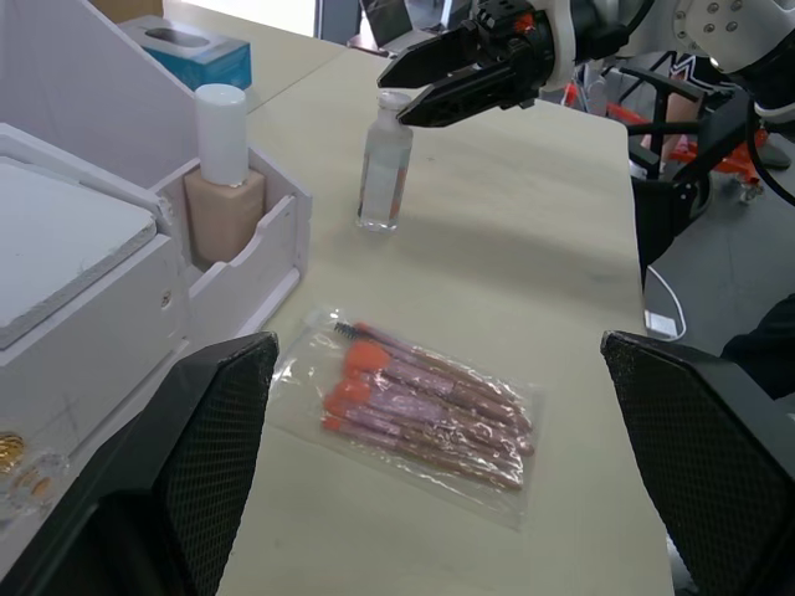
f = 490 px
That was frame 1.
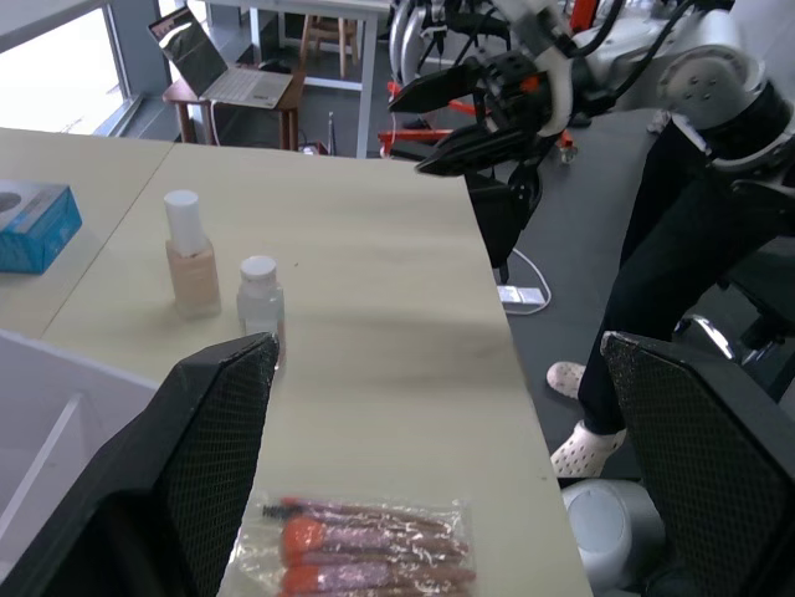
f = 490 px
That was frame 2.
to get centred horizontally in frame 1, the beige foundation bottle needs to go right.
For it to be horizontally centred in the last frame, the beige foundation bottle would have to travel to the right.
